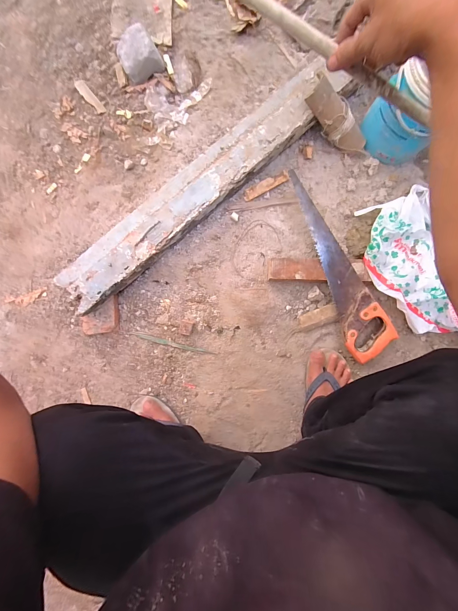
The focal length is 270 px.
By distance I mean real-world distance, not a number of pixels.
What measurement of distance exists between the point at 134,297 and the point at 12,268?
32.8 centimetres

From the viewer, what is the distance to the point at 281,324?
25.21 inches

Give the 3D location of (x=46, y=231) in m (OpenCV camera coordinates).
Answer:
(-0.460, -0.186, 0.672)

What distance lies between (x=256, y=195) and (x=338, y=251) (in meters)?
0.237

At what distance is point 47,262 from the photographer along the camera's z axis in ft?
2.182

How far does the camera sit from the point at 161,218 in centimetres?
59.6

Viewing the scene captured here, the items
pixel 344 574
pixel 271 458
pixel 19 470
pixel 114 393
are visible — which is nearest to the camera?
pixel 344 574

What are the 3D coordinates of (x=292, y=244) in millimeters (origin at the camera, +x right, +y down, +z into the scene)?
(155, -149, 650)

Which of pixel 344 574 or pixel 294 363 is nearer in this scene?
pixel 344 574

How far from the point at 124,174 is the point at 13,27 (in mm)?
577

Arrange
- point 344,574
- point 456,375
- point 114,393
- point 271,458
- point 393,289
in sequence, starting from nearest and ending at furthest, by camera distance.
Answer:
point 344,574, point 456,375, point 271,458, point 393,289, point 114,393

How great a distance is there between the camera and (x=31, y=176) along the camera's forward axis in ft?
2.298

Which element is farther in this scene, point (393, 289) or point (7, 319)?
point (7, 319)

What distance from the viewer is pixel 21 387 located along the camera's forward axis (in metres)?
0.649

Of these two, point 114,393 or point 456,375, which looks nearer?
point 456,375

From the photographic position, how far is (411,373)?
0.276m

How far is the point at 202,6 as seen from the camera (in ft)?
2.347

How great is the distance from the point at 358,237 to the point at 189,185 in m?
0.419

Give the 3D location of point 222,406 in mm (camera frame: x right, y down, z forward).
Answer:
(-15, 236, 624)

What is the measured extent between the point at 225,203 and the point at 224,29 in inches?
19.16

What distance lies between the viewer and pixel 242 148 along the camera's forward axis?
2.001 ft

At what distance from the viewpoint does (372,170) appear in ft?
2.229

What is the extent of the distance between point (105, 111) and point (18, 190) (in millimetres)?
311
